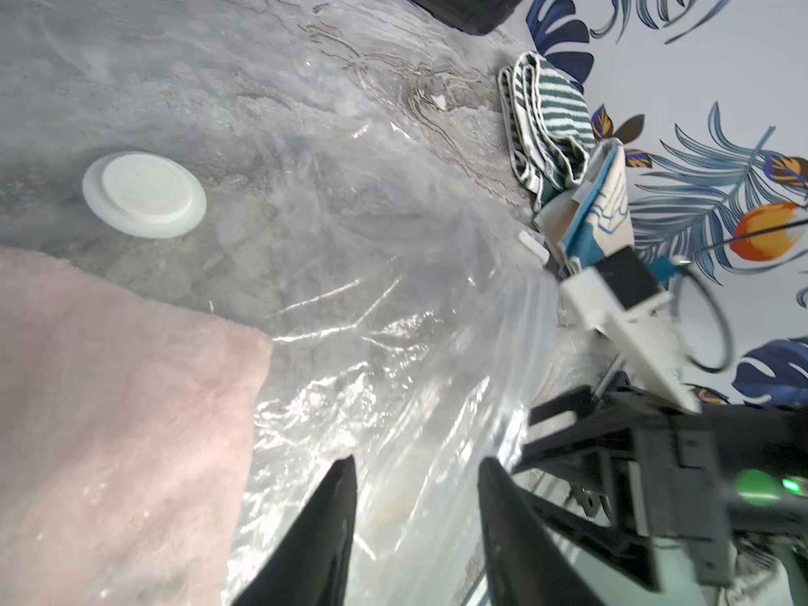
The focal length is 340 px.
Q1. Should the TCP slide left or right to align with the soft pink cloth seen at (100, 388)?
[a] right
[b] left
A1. b

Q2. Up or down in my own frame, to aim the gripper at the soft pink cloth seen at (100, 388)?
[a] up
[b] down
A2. b

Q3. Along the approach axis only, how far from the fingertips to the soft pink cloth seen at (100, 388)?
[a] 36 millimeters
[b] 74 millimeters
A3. b

